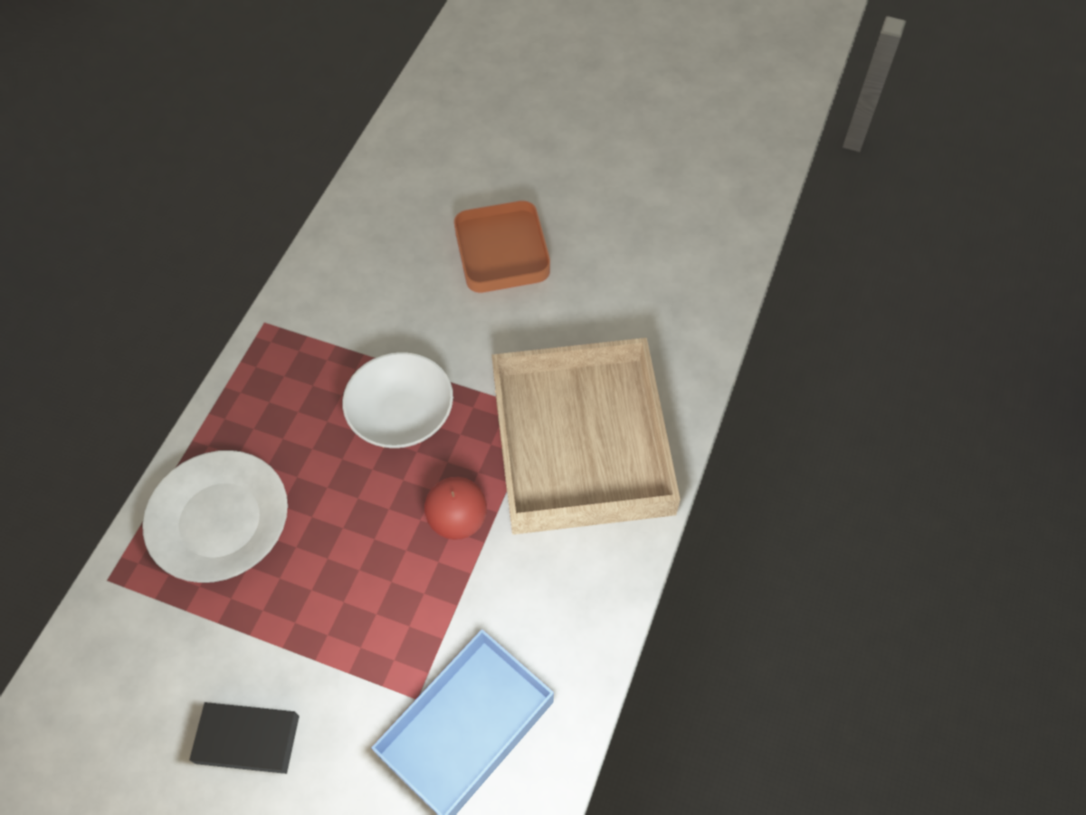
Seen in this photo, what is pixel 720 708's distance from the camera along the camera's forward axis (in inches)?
80.69

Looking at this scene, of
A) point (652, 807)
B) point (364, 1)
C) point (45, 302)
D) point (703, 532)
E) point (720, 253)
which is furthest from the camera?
point (364, 1)

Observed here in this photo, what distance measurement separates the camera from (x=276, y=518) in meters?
1.320

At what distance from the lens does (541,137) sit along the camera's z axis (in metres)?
1.662

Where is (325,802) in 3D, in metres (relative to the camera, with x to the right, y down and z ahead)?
(-0.245, 0.444, 1.164)

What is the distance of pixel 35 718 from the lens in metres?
1.214

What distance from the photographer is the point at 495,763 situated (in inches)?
45.52

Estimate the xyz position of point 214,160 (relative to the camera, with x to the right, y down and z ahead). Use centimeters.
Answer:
(-88.6, -66.4, 278.7)

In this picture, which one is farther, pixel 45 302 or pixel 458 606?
pixel 45 302

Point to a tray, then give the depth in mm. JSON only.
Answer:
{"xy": [583, 436], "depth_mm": 1387}

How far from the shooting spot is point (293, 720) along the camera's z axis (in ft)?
3.894

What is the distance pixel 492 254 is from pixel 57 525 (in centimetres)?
131.6

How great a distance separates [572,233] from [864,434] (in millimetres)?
1093

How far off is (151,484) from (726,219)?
908 mm

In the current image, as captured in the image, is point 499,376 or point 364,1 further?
point 364,1

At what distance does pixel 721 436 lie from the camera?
2.352 m

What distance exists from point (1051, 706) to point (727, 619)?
0.648 meters

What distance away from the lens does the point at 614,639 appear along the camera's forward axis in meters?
1.252
